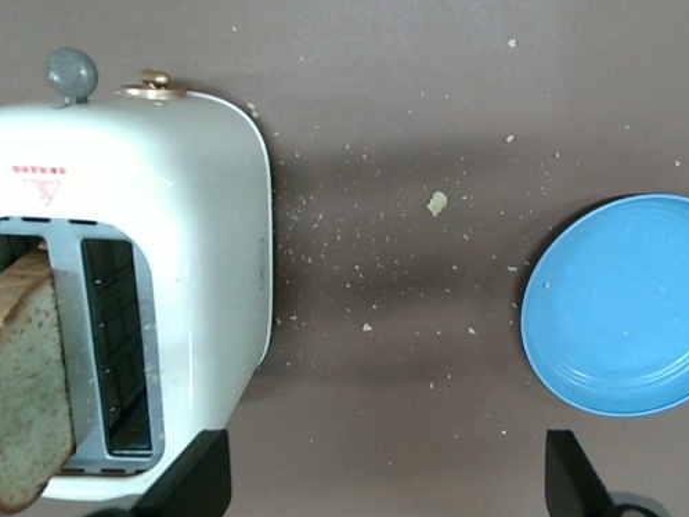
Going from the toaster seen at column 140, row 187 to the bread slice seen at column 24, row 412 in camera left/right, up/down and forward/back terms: 53 mm left, 106 mm down and 4 mm back.
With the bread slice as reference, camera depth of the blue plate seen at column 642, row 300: farther.
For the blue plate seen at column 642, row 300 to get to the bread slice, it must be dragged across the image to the left.
